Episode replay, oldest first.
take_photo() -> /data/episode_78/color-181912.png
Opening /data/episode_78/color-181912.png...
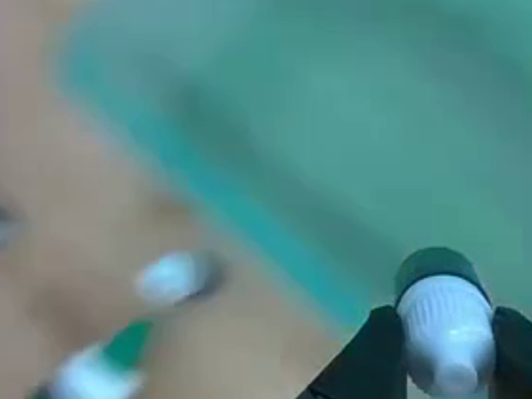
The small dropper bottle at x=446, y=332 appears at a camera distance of 9.3 cm.
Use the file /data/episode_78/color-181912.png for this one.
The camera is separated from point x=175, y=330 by 28.1 cm.
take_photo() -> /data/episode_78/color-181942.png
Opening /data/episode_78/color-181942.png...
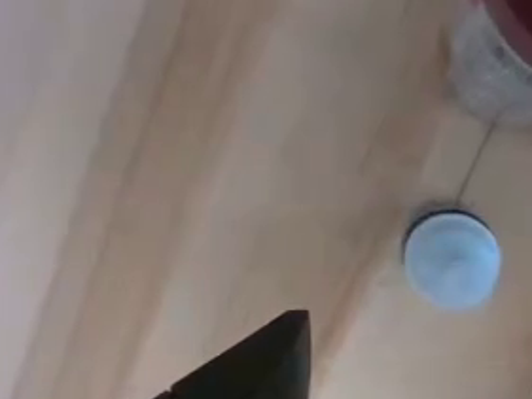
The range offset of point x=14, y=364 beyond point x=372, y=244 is 2.2 cm.
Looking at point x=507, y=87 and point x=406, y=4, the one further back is point x=406, y=4.
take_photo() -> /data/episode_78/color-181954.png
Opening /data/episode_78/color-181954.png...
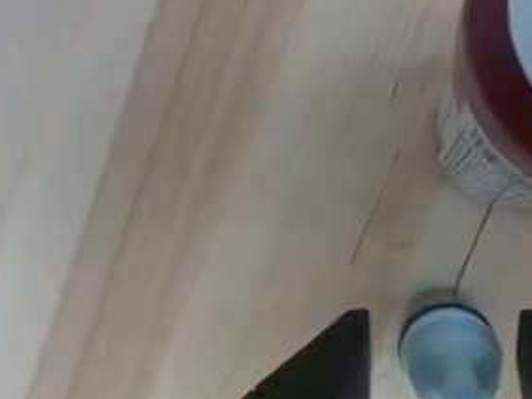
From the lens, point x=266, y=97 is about 14.0 cm away.
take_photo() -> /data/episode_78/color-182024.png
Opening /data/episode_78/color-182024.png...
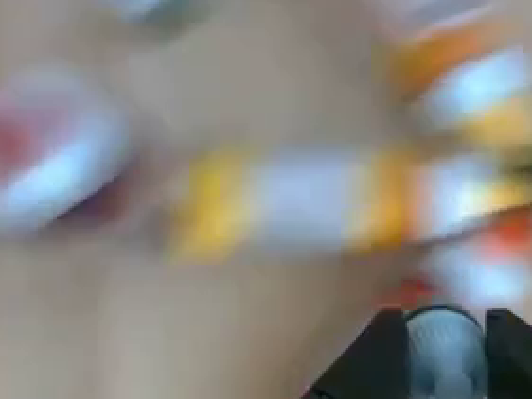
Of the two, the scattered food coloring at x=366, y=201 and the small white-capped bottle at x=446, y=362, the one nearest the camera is the small white-capped bottle.
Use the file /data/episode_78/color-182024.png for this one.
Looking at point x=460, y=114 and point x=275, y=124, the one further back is point x=275, y=124.
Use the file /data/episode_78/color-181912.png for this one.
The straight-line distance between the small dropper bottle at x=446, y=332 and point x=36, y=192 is 25.0 cm.
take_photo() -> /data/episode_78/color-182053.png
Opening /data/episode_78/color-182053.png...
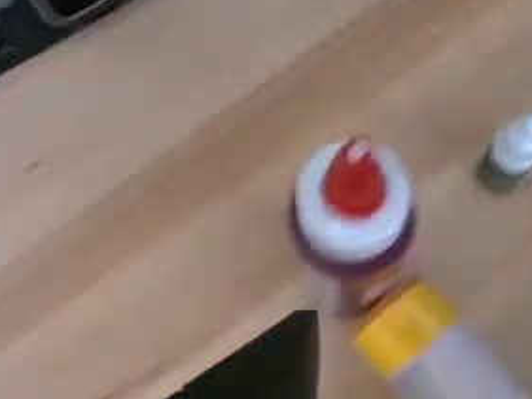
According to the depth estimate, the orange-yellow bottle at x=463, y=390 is 18.4 cm from the camera.
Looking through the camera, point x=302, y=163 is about 24.9 cm away.
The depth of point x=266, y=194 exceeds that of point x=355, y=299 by 5.2 cm.
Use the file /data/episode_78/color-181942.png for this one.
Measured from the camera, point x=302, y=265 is 14.7 cm away.
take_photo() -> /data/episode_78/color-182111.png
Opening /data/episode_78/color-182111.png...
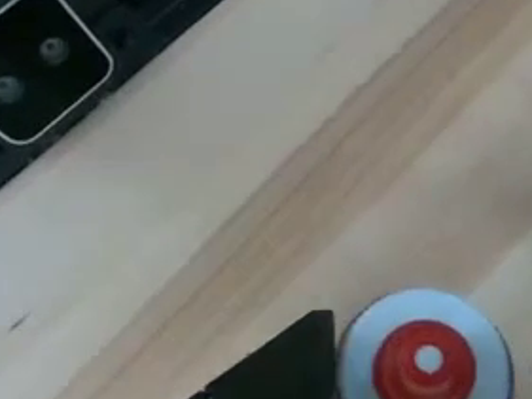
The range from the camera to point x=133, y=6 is 23.2 cm.
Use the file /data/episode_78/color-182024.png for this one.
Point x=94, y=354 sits 22.7 cm from the camera.
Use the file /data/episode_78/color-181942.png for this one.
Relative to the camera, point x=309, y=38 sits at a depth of 14.3 cm.
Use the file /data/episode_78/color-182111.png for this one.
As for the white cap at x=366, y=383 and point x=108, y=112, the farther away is point x=108, y=112.
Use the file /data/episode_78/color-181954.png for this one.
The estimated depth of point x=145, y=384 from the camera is 14.5 cm.
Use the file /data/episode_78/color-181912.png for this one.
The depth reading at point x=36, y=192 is 30.6 cm.
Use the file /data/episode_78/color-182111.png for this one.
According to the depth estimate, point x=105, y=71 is 21.9 cm from the camera.
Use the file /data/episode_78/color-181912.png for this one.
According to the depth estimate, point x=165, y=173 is 29.3 cm from the camera.
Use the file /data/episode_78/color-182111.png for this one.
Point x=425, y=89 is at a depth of 20.9 cm.
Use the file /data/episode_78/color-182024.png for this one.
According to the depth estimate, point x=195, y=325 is 22.5 cm from the camera.
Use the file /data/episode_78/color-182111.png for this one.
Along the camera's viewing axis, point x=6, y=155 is 22.8 cm out.
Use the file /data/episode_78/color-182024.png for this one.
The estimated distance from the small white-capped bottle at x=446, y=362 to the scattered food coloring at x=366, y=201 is 10.4 cm.
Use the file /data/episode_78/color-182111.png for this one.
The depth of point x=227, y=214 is 20.9 cm.
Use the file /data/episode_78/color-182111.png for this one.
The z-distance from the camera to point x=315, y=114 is 21.5 cm.
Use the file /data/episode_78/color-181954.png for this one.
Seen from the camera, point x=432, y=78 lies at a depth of 13.2 cm.
